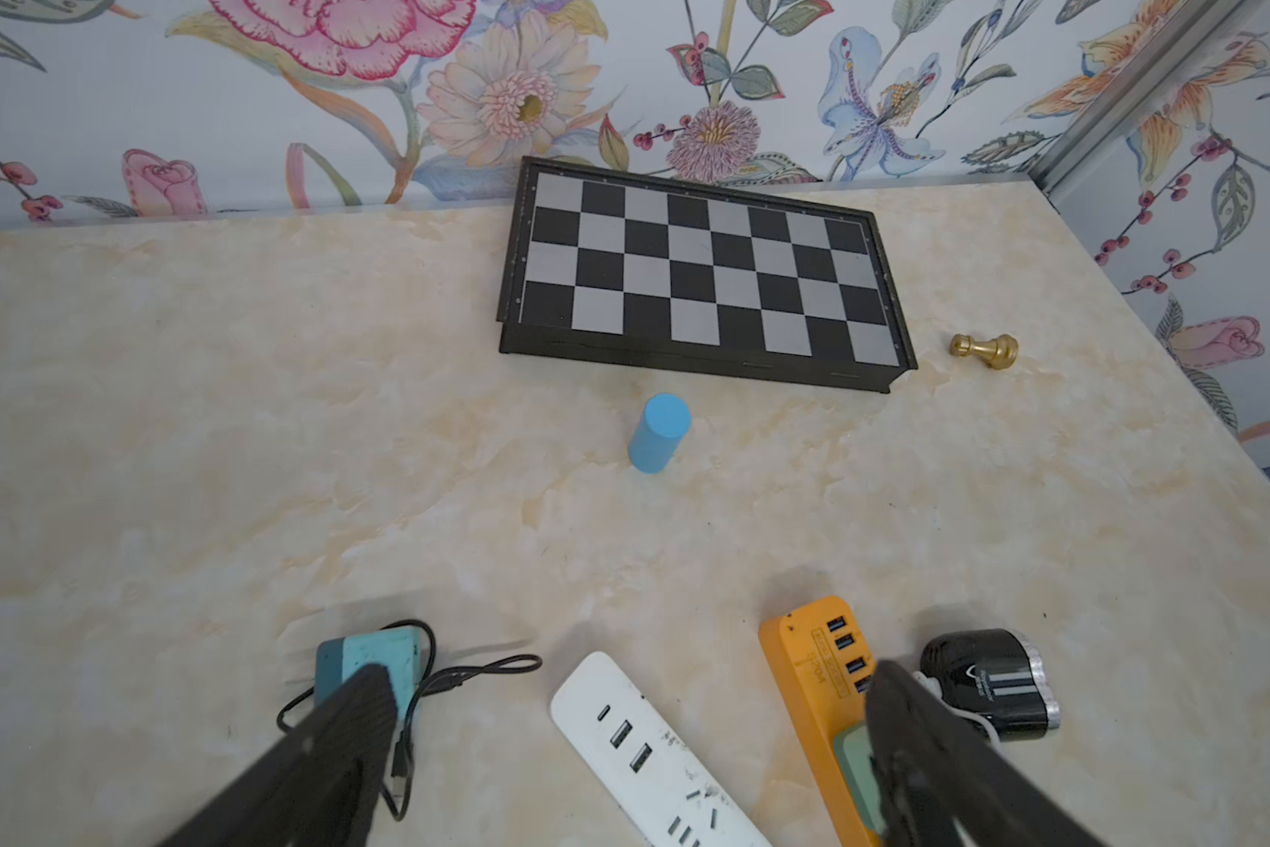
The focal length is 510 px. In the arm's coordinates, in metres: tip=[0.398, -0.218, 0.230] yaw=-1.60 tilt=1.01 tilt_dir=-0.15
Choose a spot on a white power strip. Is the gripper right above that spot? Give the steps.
White power strip: pixel (693, 824)
Where the gripper would land: (566, 713)
Gap right in the image ≈ 0.064 m
Gap up in the image ≈ -0.045 m
Image right, in the arm's axes = (cos(yaw), sin(yaw)) = (cos(-1.60), sin(-1.60)) = (-0.029, -1.000)
Image up, in the arm's axes = (-sin(yaw), cos(yaw)) = (1.000, -0.029)
Move = gap right × image right + gap up × image up = 0.064 × (-0.029, -1.000) + (-0.045) × (1.000, -0.029) = (-0.047, -0.063) m
Goal = tip + move = (0.398, -0.218) + (-0.047, -0.063) = (0.351, -0.281) m
Distance to move = √((-0.047)² + (-0.063)²) = 0.079 m
Lined up (within 0.02 m)? 0.079 ≥ 0.02, so no
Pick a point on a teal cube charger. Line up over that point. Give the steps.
Teal cube charger: pixel (390, 648)
Where the gripper would land: (566, 713)
Gap right in the image ≈ -0.090 m
Gap up in the image ≈ 0.026 m
Image right, in the arm's axes = (cos(yaw), sin(yaw)) = (cos(-1.60), sin(-1.60)) = (-0.029, -1.000)
Image up, in the arm's axes = (-sin(yaw), cos(yaw)) = (1.000, -0.029)
Move = gap right × image right + gap up × image up = -0.090 × (-0.029, -1.000) + 0.026 × (1.000, -0.029) = (0.029, 0.089) m
Goal = tip + move = (0.398, -0.218) + (0.029, 0.089) = (0.427, -0.129) m
Distance to move = √(0.029² + 0.089²) = 0.094 m
Already lined up (within 0.02 m)? 0.094 ≥ 0.02, so no
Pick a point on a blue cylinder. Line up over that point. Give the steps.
Blue cylinder: pixel (663, 426)
Where the gripper would land: (566, 713)
Gap right in the image ≈ 0.048 m
Gap up in the image ≈ 0.140 m
Image right, in the arm's axes = (cos(yaw), sin(yaw)) = (cos(-1.60), sin(-1.60)) = (-0.029, -1.000)
Image up, in the arm's axes = (-sin(yaw), cos(yaw)) = (1.000, -0.029)
Move = gap right × image right + gap up × image up = 0.048 × (-0.029, -1.000) + 0.140 × (1.000, -0.029) = (0.139, -0.052) m
Goal = tip + move = (0.398, -0.218) + (0.139, -0.052) = (0.537, -0.270) m
Distance to move = √(0.139² + (-0.052)²) = 0.148 m
Already lined up (within 0.02 m)? 0.148 ≥ 0.02, so no
